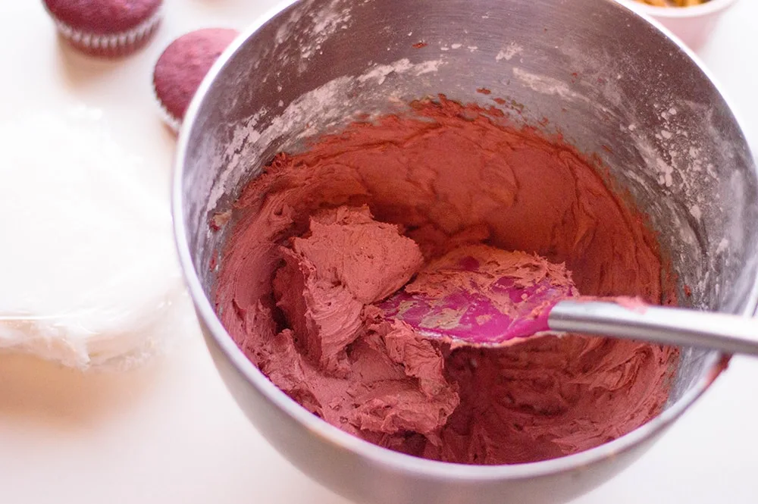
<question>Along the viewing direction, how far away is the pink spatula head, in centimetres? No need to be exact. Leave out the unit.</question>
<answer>42</answer>
